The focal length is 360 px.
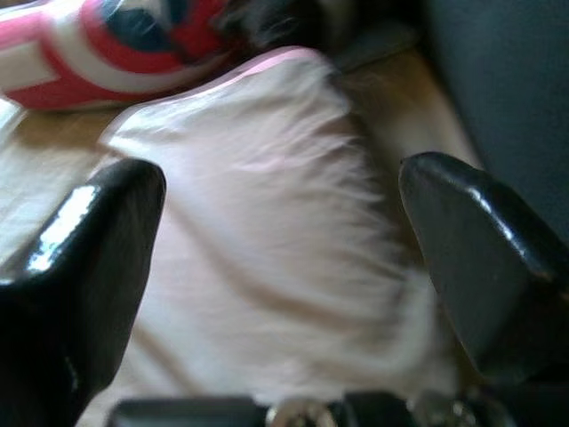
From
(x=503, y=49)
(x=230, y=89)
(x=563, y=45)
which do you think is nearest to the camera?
(x=563, y=45)

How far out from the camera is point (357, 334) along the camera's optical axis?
241 millimetres

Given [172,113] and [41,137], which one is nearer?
[172,113]

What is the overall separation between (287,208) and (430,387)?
0.598ft

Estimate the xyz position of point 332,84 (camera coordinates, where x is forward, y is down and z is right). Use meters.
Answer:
(0.456, -0.161, 0.062)

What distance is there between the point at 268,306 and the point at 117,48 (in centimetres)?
60.2

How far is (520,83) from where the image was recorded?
0.33m

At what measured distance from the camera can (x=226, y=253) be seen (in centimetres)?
32.0

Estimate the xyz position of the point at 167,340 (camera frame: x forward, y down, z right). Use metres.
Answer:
(0.276, 0.101, -0.091)

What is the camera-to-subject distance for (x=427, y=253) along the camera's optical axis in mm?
91

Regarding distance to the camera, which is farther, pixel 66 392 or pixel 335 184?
pixel 335 184

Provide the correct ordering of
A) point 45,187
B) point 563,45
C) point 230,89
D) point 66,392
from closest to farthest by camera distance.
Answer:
point 66,392, point 563,45, point 230,89, point 45,187

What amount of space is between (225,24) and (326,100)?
29.8 cm

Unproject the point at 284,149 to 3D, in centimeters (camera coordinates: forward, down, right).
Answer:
(38.9, -6.6, -0.1)

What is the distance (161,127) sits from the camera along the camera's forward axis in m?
0.51

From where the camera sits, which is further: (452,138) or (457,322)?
(452,138)

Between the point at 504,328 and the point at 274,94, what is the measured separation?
0.43m

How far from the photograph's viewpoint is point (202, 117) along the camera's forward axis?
0.49 meters

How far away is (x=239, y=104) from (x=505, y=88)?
0.30m

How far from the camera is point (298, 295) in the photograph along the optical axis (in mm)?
270

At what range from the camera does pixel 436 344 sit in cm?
23.5

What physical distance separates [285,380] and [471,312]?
0.19 m

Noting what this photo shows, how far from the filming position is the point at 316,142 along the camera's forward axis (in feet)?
1.24
